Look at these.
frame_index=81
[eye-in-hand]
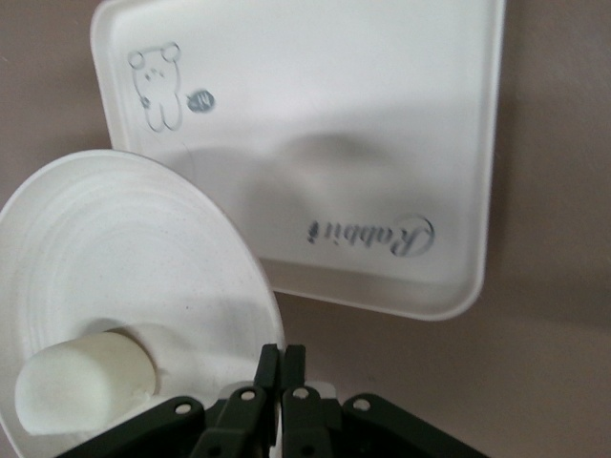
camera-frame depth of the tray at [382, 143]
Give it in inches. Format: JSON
{"result_in": 8.6}
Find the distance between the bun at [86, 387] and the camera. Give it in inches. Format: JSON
{"result_in": 6.4}
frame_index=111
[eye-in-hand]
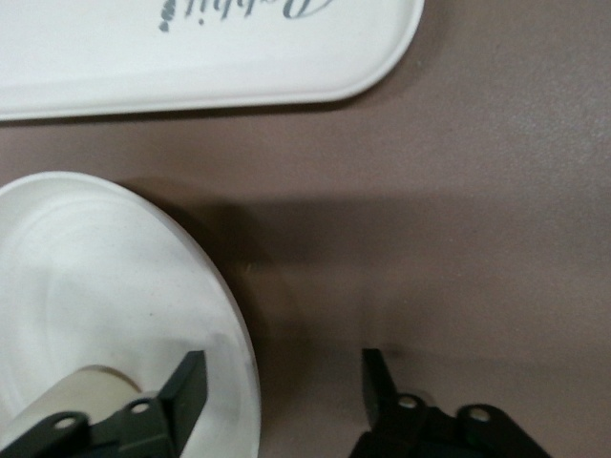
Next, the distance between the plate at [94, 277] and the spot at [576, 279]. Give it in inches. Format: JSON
{"result_in": 8.5}
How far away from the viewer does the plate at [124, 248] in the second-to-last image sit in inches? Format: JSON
{"result_in": 7.4}
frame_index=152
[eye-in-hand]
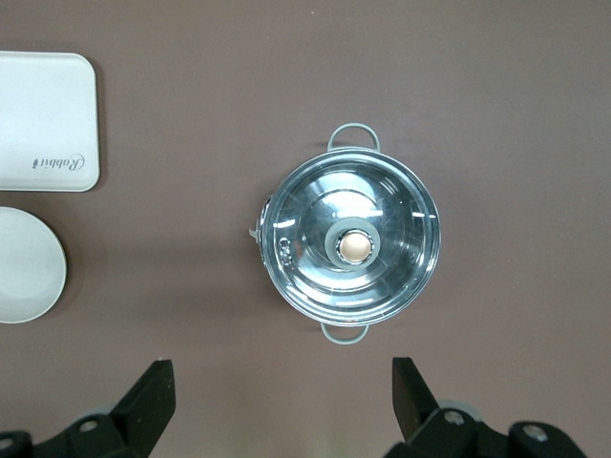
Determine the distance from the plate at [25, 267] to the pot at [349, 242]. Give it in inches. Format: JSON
{"result_in": 22.4}
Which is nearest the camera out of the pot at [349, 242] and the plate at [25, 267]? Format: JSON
{"result": "pot"}
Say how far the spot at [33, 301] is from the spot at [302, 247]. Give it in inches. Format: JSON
{"result_in": 18.8}
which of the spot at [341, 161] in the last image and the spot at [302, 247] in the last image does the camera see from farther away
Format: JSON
{"result": "spot at [302, 247] in the last image"}
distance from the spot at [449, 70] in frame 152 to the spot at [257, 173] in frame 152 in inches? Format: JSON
{"result_in": 14.0}
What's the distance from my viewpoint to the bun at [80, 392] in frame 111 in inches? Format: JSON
{"result_in": 7.1}
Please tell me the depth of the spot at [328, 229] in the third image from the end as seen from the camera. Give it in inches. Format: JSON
{"result_in": 10.0}
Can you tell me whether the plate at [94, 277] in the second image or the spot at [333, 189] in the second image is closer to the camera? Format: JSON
{"result": "spot at [333, 189] in the second image"}
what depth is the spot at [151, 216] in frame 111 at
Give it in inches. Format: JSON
{"result_in": 6.6}
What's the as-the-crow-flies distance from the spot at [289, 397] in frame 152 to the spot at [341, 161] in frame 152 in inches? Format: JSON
{"result_in": 17.1}
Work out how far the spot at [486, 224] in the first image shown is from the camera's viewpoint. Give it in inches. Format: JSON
{"result_in": 8.0}
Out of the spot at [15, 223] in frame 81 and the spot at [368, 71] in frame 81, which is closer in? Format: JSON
{"result": "spot at [15, 223] in frame 81"}
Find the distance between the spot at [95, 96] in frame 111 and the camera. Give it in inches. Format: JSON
{"result_in": 7.1}
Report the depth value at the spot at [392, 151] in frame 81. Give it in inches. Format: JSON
{"result_in": 8.6}
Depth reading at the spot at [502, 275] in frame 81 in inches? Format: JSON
{"result_in": 8.3}
